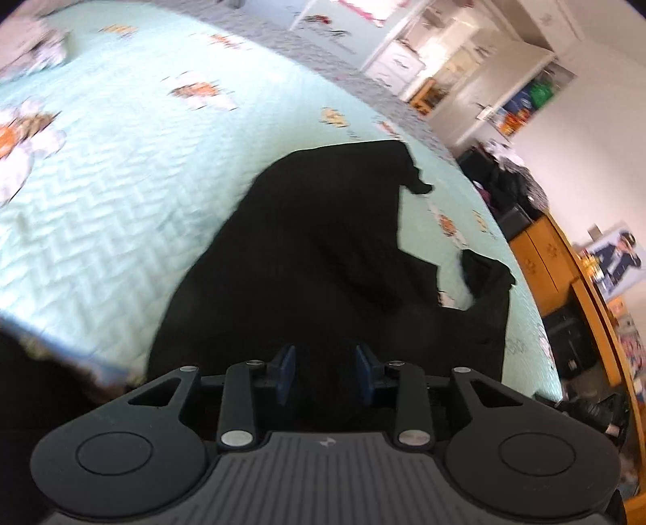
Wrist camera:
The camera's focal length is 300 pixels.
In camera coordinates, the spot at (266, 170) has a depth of 0.360 m.
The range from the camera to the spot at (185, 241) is 0.245 m.
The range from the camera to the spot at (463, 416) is 0.070 m.
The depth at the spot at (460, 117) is 2.655 m.
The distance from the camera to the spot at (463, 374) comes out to 0.089 m.
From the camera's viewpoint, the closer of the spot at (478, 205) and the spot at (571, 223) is the spot at (478, 205).
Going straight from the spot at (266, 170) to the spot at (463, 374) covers 0.341 m.
